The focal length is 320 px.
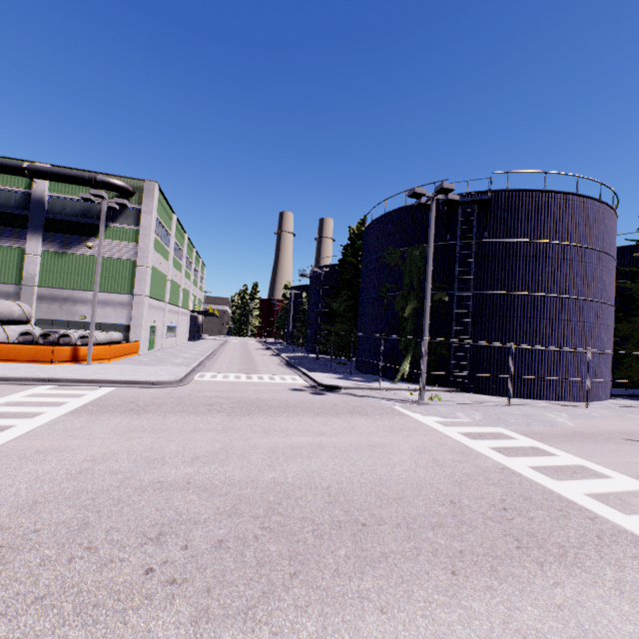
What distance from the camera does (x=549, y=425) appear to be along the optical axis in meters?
12.8

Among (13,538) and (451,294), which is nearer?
(13,538)

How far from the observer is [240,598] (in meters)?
3.67

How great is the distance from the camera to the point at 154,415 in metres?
10.5

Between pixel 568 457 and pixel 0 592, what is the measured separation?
12.2 meters

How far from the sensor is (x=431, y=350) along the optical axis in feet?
66.0

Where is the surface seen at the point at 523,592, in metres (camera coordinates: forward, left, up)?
(4.06, -2.59, -3.47)

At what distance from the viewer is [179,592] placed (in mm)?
3695

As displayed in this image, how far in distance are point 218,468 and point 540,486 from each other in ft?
23.6

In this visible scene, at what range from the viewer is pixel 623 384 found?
24.2 meters

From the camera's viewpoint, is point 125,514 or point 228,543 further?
point 125,514

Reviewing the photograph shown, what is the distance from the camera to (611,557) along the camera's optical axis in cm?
487

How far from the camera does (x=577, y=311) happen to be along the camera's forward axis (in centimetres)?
1875

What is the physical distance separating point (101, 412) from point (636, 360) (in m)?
32.7

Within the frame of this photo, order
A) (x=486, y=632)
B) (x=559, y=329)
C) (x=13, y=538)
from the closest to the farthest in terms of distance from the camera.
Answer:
(x=486, y=632) → (x=13, y=538) → (x=559, y=329)

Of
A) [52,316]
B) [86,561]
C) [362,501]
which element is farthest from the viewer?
[52,316]

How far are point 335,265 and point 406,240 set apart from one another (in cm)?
2078

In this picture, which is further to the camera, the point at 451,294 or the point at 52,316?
the point at 52,316

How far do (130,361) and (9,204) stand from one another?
16.9m

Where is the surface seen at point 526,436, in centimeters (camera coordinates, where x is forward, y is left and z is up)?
(1110, -720, -408)

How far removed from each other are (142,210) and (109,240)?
147 inches

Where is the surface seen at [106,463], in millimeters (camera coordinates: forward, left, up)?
(6824, 4553, -3082)

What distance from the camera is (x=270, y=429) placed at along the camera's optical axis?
9.90m
